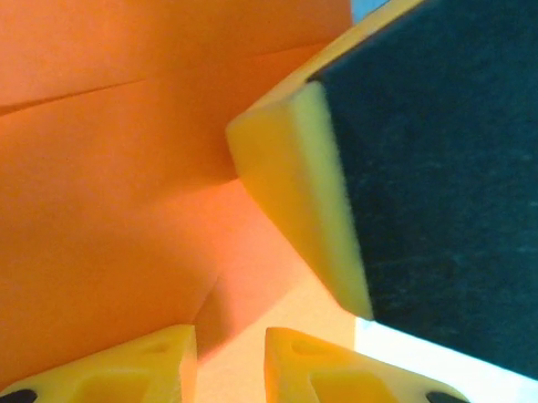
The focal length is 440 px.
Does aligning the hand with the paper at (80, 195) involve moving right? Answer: no
